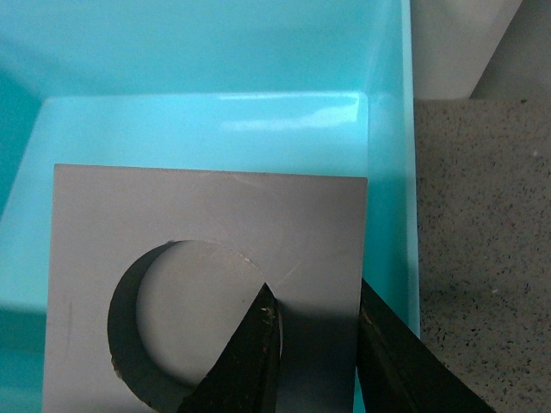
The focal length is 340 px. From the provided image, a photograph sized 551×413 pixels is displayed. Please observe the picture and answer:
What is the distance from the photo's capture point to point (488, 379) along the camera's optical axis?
19.5cm

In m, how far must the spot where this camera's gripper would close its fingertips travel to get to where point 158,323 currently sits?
0.045

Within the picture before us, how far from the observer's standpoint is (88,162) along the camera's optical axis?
0.289 m

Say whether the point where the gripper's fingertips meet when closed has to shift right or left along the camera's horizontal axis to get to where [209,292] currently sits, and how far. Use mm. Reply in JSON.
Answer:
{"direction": "left", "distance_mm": 28}

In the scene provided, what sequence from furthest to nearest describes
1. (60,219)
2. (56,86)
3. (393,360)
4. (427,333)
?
(56,86), (427,333), (60,219), (393,360)

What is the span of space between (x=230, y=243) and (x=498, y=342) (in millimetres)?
193

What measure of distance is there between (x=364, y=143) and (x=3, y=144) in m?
0.296

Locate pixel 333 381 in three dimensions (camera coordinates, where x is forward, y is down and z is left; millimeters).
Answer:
(86, 43, -14)

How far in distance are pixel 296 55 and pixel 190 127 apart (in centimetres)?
10.3

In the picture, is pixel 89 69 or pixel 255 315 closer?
pixel 255 315

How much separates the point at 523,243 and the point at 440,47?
0.135 meters

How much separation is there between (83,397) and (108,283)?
0.033 meters

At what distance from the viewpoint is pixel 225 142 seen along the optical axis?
0.271 metres

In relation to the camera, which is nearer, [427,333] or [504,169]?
[427,333]

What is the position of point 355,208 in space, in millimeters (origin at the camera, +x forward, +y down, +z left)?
(86, -1, -20)

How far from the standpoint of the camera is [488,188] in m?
0.229

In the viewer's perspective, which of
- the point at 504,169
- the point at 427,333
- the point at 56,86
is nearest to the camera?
the point at 427,333

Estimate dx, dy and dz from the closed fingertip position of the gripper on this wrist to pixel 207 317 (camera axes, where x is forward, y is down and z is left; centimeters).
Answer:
(0.1, 0.9, 2.8)

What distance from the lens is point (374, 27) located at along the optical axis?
0.685 ft

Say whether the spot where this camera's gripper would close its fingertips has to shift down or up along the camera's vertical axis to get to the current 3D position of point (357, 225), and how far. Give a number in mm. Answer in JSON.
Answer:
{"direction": "up", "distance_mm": 19}

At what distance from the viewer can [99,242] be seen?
0.312 feet

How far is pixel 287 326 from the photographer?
8.7cm

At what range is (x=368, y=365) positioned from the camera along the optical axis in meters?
0.079

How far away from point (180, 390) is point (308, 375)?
0.041m

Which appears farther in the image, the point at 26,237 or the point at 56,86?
the point at 56,86

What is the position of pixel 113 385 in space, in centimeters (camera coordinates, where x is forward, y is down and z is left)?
(9.4, 4.8, 4.5)

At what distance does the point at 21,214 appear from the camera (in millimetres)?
284
